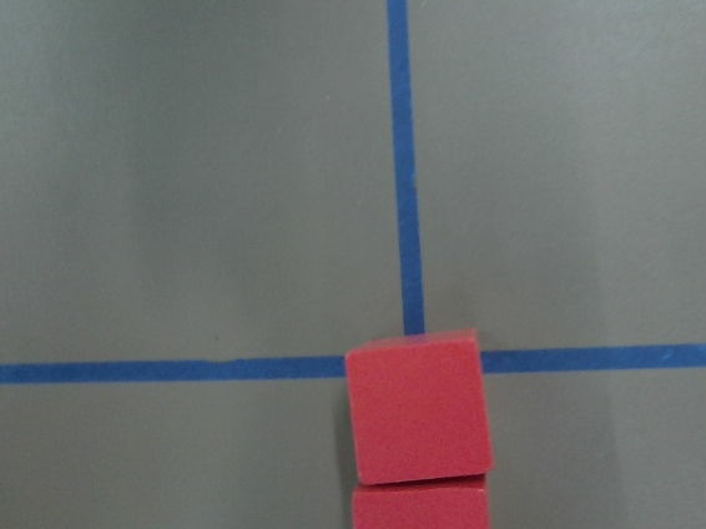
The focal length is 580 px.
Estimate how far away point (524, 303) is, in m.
0.263
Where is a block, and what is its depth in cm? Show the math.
Pixel: (417, 392)
Edge pixels: (352, 415), (484, 400)
Size in the image = √((484 − 352)² + (415 − 400)²) = 133 px
Real size ≈ 5.0 cm
Depth = focal length × real size / size in the image = 580 × 5.0 / 133 = 21.8 cm
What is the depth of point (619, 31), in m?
0.270
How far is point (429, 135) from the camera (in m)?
0.278
